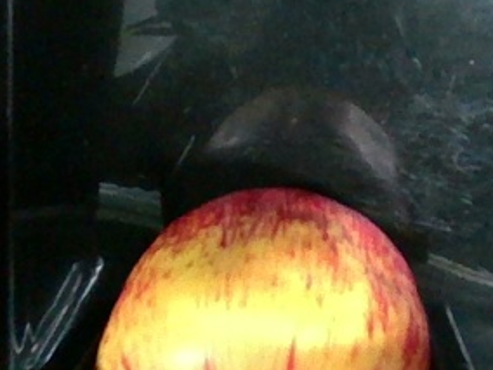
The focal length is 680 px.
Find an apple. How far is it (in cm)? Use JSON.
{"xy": [262, 343], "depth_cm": 11.3}
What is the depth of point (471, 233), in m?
0.168
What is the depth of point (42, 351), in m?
0.188
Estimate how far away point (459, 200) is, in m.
0.165
